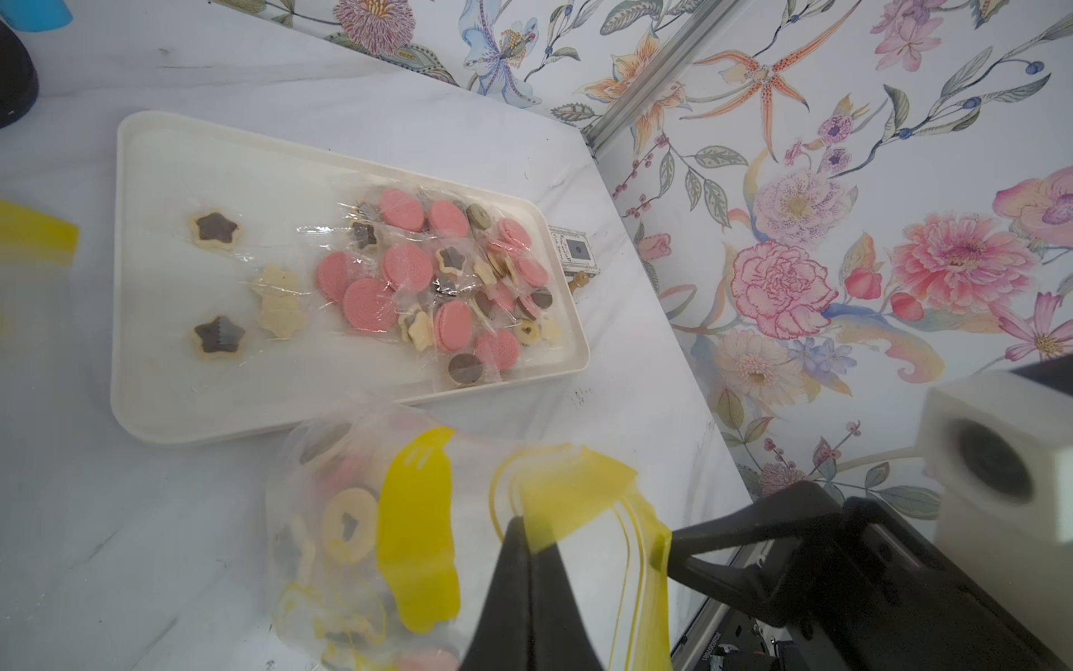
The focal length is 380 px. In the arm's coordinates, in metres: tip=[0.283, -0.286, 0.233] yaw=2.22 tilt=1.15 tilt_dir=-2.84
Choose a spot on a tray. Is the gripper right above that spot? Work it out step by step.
Tray: pixel (180, 399)
Where the gripper would land: (327, 565)
Offset right in the picture ≈ -0.104 m
Offset up in the picture ≈ 0.079 m
Picture right, in the arm's axes = (cos(yaw), sin(yaw)) = (cos(2.22), sin(2.22)) = (-0.605, 0.797)
Picture up, in the arm's axes = (-sin(yaw), cos(yaw)) = (-0.797, -0.605)
Move = offset right * picture right + offset up * picture up = -0.104 * (-0.605, 0.797) + 0.079 * (-0.797, -0.605) = (0.000, -0.131) m
New position = tip + move = (0.283, -0.286) + (0.000, -0.131) = (0.283, -0.417) m
Length of the move = sqrt(0.000^2 + (-0.131)^2) = 0.131 m
Lined up (within 0.02 m)? 0.131 >= 0.02, so no
